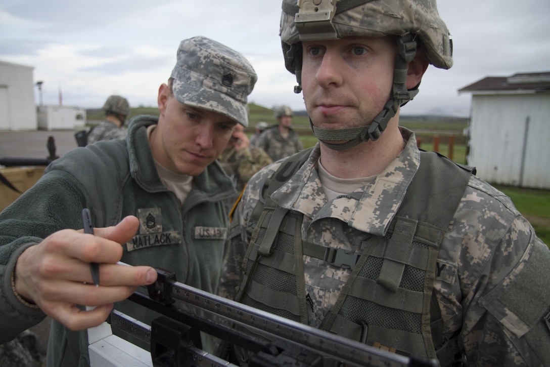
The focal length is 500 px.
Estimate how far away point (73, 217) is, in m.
0.89
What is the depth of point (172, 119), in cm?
106.6
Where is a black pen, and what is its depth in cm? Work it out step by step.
Pixel: (91, 231)
Opposite edges: (85, 207), (97, 286)
Size in the image = √((97 - 85)² + (286 - 207)²) = 80 px
Actual size ≈ 9.9 cm
Distance from the camera = focal length × actual size / size in the image = 500 × 9.9 / 80 = 61.9 cm
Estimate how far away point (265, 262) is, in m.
0.89
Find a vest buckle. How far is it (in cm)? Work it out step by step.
Pixel: (341, 257)
Opposite edges: (324, 254), (356, 260)
Size in the image = √((356 - 324)² + (260 - 254)²) = 33 px
Actual size ≈ 5.3 cm
Distance from the camera = focal length × actual size / size in the image = 500 × 5.3 / 33 = 80.3 cm
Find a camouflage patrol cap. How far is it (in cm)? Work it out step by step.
Pixel: (213, 78)
Opposite edges: (178, 49), (247, 107)
Size in the image = √((247 - 178)² + (107 - 49)²) = 90 px
Actual size ≈ 19.3 cm
Distance from the camera = focal length × actual size / size in the image = 500 × 19.3 / 90 = 107.2 cm
